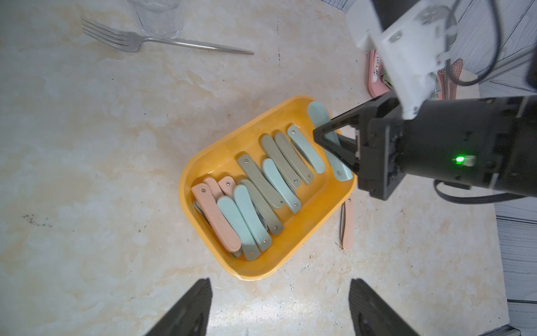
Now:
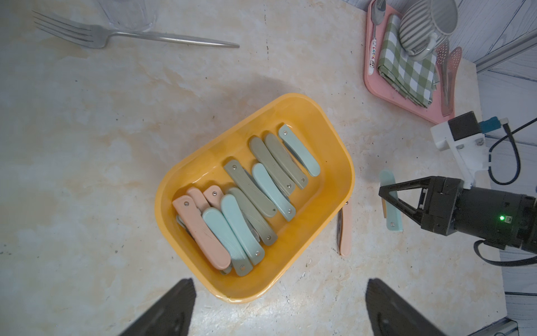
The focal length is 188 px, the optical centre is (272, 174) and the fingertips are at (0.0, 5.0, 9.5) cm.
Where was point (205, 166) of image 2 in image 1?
[220, 159]
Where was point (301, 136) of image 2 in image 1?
[308, 136]
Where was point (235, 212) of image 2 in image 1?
[246, 202]
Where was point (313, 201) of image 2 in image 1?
[317, 196]
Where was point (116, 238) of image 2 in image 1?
[140, 219]
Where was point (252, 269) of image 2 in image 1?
[259, 255]
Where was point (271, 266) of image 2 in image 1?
[277, 253]
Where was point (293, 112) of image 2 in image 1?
[301, 114]
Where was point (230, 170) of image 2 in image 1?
[242, 163]
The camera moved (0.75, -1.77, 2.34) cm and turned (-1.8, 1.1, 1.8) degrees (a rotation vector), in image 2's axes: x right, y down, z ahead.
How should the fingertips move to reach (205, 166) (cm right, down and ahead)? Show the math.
In image 1: (220, 159)
Lens distortion: small
With the camera's turn undone = (220, 159) rotated by (1.8, -1.1, -1.8) degrees = (215, 155)
Shift in y = 155 - 166 = -11 px
Pixels from centre = 155 - 174 = -19 px
Depth = (focal length · move down - pixels from centre · move ahead) / shift = (188 · (-1.77) - (-19) · 2.34) / (-11) = (-332.76 - (-44.46)) / (-11) = -288.3 / (-11) = 26.2 cm
Right of the camera = (x - centre x) · depth / focal length = (205 - 272) · 26.2 / 188 = -9.3 cm
Down from the camera = (y - centre y) · depth / focal length = (166 - 174) · 26.2 / 188 = -1.1 cm
Offset = (right, down, depth) - fingertips = (-9.3, -1.1, 26.2) - (0.0, 5.0, 9.5) = (-9.3, -6.1, 16.7) cm
Between the fingers? no
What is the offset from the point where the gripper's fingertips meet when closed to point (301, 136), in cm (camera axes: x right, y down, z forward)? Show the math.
In image 1: (308, 136)
Lens distortion: small
With the camera's turn undone = (308, 136) rotated by (1.8, -1.1, -1.8) degrees = (303, 129)
Shift in y = 129 - 136 = -7 px, too small to triangulate
Depth ≈ 32.0 cm
Right of the camera ≈ 4.9 cm
Down from the camera ≈ -6.0 cm
Offset = (right, down, depth) - fingertips = (4.9, -6.0, 32.0) - (0.0, 5.0, 9.5) = (4.9, -11.0, 22.5) cm
Between the fingers? no
